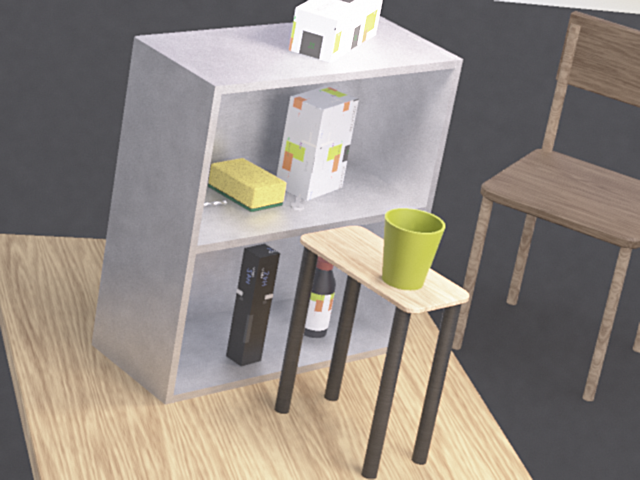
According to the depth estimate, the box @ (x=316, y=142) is 10 ft from the camera.
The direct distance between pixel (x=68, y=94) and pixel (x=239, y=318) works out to 11 ft.
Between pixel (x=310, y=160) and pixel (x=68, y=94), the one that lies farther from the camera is pixel (x=68, y=94).
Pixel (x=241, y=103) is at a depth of 11 ft.
